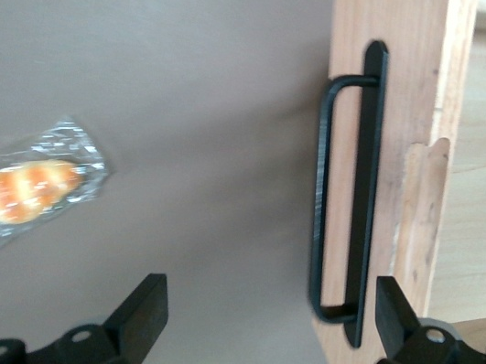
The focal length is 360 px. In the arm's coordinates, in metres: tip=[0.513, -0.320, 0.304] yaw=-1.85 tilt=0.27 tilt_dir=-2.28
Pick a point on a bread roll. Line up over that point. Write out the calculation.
Bread roll: pixel (33, 186)
Spot straight below the gripper: (224, 127)
Gap right in the image ≈ -0.211 m
Gap up in the image ≈ -0.047 m
Image right, in the arm's axes = (cos(yaw), sin(yaw)) = (cos(-1.85), sin(-1.85)) = (-0.276, -0.961)
Image up, in the arm's axes = (-sin(yaw), cos(yaw)) = (0.961, -0.276)
Move = gap right × image right + gap up × image up = -0.211 × (-0.276, -0.961) + (-0.047) × (0.961, -0.276) = (0.013, 0.216) m
New position = tip + move = (0.513, -0.320) + (0.013, 0.216) = (0.526, -0.104) m
Length of the move = √(0.013² + 0.216²) = 0.216 m
Lined up before the move (within 0.02 m)? 0.216 ≥ 0.02, so no
